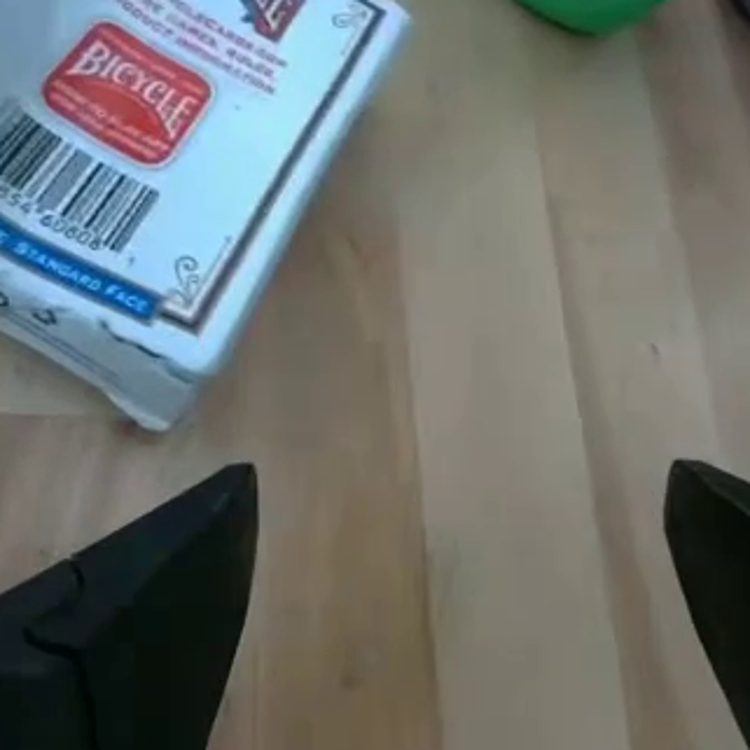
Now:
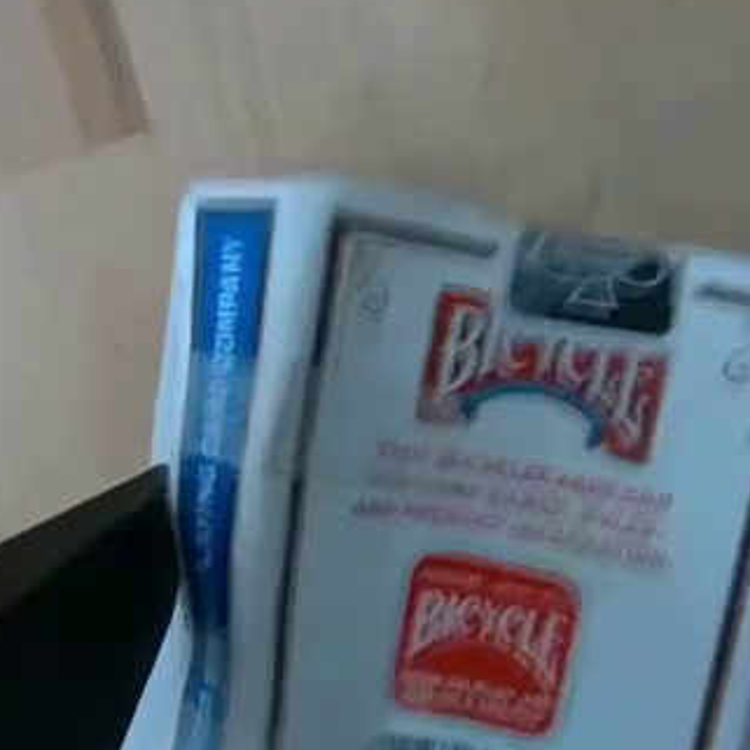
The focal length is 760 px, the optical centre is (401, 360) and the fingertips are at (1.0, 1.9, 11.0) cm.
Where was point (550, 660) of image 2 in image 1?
[175, 122]
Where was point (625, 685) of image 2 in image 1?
[224, 154]
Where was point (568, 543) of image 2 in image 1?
[213, 61]
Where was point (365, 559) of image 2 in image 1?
out of view
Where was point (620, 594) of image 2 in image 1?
[238, 99]
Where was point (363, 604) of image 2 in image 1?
[48, 18]
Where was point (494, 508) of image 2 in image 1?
[168, 23]
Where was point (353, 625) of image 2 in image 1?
[35, 25]
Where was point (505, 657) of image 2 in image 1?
[142, 110]
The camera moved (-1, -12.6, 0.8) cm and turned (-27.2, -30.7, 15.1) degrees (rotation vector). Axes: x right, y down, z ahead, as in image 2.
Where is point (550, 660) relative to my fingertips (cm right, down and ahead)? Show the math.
In image 1: (175, 122)
Lens distortion: small
Without the rotation = (175, 122) rotated by (27.2, 30.7, -15.1) degrees = (464, -331)
Parallax in y = -331 - 660 = -991 px
Pixels from centre = -331 - 360 = -691 px
Depth = (focal length * move down - pixels from centre * move ahead) / parallax = (760 * (-12.6) - (-691) * 0.8) / (-991) = (-9576 - (-552.8)) / (-991) = -9023.2 / (-991) = 9.1 cm
Right of the camera = (x - centre x) * depth / focal length = (550 - 401) * 9.1 / 760 = 1.8 cm
Down from the camera = (y - centre y) * depth / focal length = (660 - 360) * 9.1 / 760 = 3.6 cm
From the fingertips = (right, down, depth) - fingertips = (1.8, 3.6, 9.1) - (1.0, 1.9, 11.0) = (0.8, 1.7, -1.9) cm
Between the fingers? yes
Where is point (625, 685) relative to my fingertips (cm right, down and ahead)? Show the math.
In image 1: (224, 154)
Lens distortion: small
Without the rotation = (224, 154) rotated by (27.2, 30.7, -15.1) degrees = (532, -321)
Parallax in y = -321 - 685 = -1006 px
Pixels from centre = -321 - 360 = -681 px
Depth = (focal length * move down - pixels from centre * move ahead) / parallax = (760 * (-12.6) - (-681) * 0.8) / (-1006) = (-9576 - (-544.8)) / (-1006) = -9031.2 / (-1006) = 9.0 cm
Right of the camera = (x - centre x) * depth / focal length = (625 - 401) * 9.0 / 760 = 2.7 cm
Down from the camera = (y - centre y) * depth / focal length = (685 - 360) * 9.0 / 760 = 3.8 cm
From the fingertips = (right, down, depth) - fingertips = (2.7, 3.8, 9.0) - (1.0, 1.9, 11.0) = (1.7, 1.9, -2.0) cm
Between the fingers? maybe
